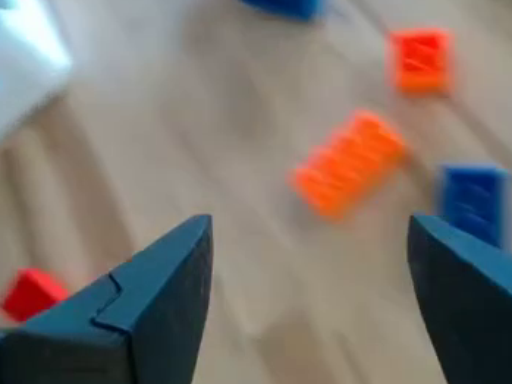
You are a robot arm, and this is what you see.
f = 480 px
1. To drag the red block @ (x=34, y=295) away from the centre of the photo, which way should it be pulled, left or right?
Left.
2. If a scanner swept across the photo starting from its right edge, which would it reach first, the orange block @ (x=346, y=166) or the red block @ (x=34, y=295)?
The orange block.
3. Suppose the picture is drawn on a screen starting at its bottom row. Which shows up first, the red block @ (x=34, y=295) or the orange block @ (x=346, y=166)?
The red block.
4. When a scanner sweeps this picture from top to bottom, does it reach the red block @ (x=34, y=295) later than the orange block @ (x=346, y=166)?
Yes.
